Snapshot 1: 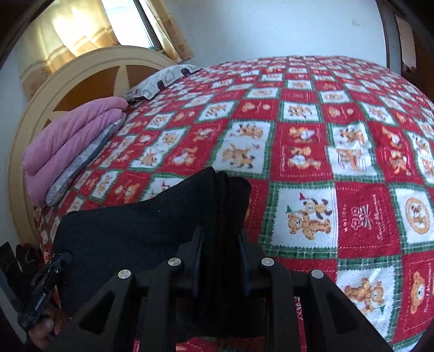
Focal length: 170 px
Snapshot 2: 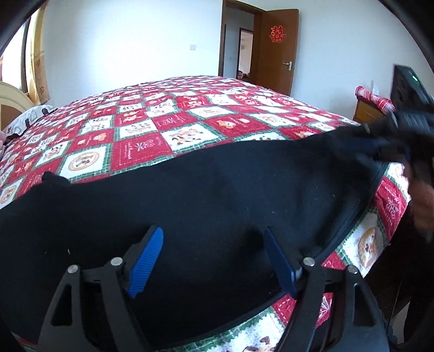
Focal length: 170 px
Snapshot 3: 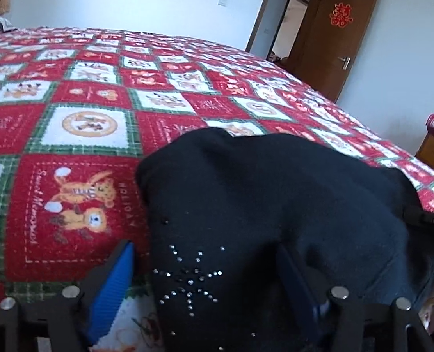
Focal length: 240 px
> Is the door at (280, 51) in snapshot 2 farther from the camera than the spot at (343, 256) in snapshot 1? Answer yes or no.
Yes.
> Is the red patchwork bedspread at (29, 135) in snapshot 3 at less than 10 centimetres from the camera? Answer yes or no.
No.
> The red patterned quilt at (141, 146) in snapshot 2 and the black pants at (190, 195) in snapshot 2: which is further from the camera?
The red patterned quilt.
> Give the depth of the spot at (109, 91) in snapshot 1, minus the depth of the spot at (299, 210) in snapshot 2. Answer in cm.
65.7 centimetres.
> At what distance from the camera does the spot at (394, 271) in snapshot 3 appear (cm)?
11.9 centimetres.
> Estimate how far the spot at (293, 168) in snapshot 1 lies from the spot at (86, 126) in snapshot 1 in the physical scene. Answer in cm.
69.2 centimetres.
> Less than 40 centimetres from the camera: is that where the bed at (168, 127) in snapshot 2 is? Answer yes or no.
Yes.
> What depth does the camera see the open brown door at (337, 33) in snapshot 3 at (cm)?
213.0 centimetres.
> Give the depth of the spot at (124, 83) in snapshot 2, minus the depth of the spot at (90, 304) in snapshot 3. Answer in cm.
158.9 centimetres.
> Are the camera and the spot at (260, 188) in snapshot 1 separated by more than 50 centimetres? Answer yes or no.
No.
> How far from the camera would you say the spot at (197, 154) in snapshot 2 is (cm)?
16.7 centimetres.
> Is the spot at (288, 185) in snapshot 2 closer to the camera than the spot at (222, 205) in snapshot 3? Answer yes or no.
No.
